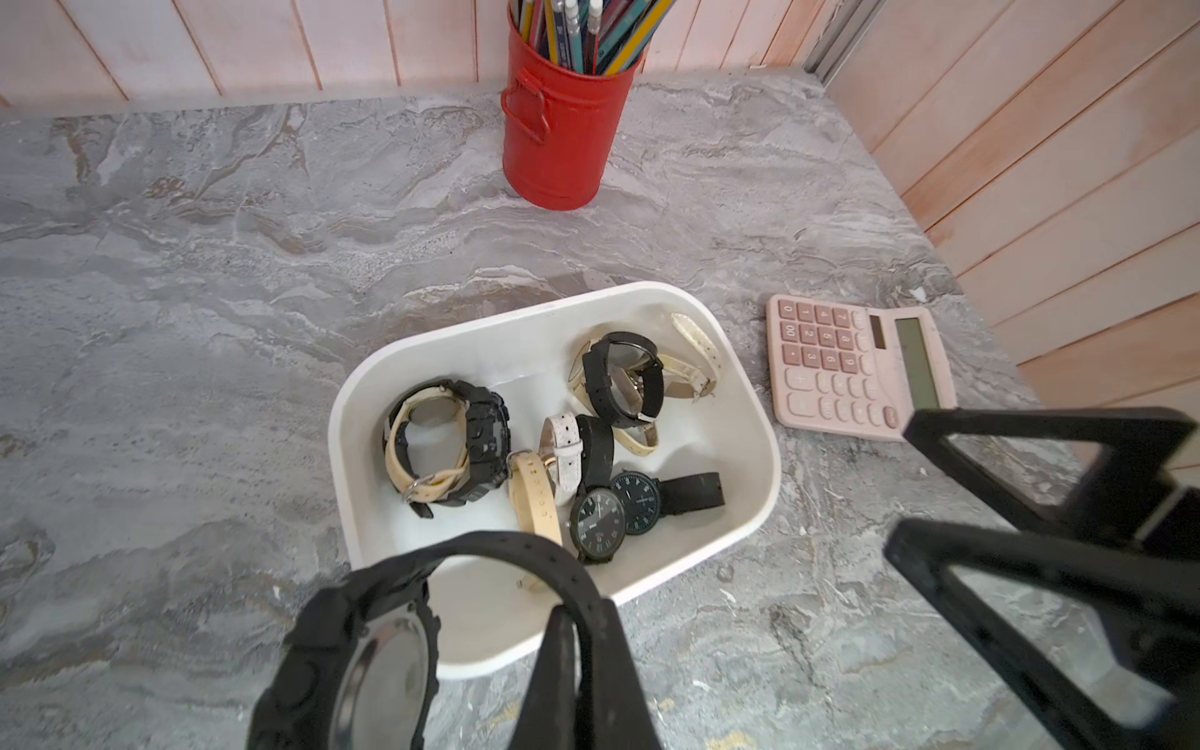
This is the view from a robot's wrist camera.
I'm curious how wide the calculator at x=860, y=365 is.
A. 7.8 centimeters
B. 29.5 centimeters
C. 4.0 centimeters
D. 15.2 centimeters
D.

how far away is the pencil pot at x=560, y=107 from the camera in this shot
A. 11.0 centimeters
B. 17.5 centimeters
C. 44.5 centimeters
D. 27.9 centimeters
D.

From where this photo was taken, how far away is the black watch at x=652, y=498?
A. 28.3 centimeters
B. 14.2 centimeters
A.

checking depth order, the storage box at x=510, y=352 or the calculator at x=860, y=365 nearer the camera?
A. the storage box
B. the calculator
A.

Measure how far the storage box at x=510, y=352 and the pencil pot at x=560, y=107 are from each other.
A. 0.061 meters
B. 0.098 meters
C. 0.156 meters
C.

